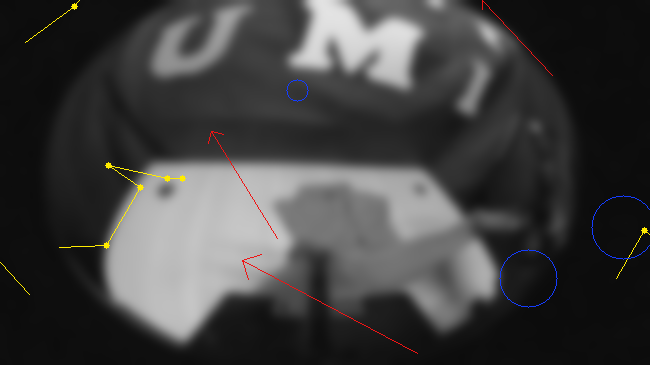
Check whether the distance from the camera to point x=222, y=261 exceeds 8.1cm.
yes
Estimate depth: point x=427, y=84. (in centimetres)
26.7cm
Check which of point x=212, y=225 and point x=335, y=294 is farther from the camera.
point x=212, y=225
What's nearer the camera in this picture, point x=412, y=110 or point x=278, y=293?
point x=278, y=293
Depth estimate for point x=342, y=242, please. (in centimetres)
26.4cm
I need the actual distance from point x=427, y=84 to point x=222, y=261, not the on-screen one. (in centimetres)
60.1cm
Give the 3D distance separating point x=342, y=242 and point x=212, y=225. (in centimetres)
23.6cm
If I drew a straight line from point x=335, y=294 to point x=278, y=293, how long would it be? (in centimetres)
3.1cm
